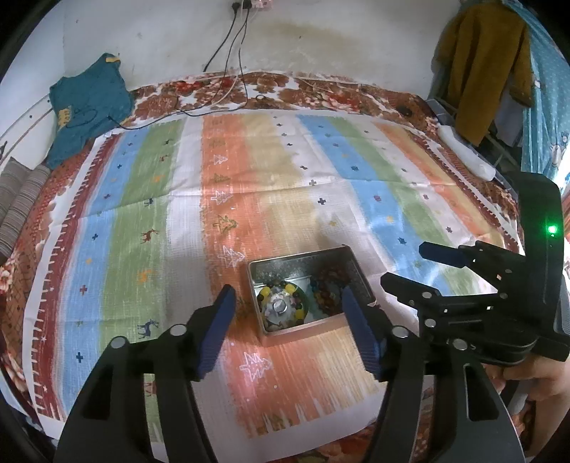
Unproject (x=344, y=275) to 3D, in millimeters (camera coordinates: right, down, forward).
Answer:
(80, 58, 303)

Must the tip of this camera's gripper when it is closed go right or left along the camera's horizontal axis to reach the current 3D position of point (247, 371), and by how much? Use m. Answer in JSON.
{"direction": "left", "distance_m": 0.049}

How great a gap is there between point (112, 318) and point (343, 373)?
12.92 inches

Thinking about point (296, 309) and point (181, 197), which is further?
point (181, 197)

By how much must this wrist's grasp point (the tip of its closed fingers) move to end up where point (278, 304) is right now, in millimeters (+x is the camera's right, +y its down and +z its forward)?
(-14, 59, 155)

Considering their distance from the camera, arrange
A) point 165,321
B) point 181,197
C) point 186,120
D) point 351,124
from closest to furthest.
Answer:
point 165,321 → point 181,197 → point 186,120 → point 351,124

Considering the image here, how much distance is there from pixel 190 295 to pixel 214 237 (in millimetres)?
105

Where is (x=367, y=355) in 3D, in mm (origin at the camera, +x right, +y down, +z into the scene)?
(33, 50, 78)

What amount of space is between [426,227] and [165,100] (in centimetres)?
98.5

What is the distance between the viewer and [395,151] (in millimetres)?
653

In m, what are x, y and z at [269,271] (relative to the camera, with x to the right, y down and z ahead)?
(-0.025, 0.048, 0.282)

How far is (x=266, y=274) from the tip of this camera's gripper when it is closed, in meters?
0.16

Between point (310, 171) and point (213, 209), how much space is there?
0.24 metres

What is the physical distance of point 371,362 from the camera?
0.07 m

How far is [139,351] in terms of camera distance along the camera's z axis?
62mm

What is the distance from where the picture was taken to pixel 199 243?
0.33 meters

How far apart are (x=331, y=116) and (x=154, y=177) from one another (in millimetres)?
649

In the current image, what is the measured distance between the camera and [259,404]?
0.20 m

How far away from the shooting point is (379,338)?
0.07 metres

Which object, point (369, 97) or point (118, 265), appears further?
point (369, 97)

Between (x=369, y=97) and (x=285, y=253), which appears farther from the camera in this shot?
(x=369, y=97)

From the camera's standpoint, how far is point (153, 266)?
11.29 inches

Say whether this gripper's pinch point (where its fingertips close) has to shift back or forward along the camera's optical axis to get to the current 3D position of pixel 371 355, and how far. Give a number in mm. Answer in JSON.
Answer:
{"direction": "back", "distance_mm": 57}

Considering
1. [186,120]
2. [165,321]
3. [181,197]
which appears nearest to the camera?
[165,321]

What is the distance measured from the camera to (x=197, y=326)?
0.08 m

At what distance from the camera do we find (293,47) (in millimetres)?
749

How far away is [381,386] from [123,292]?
0.38 metres
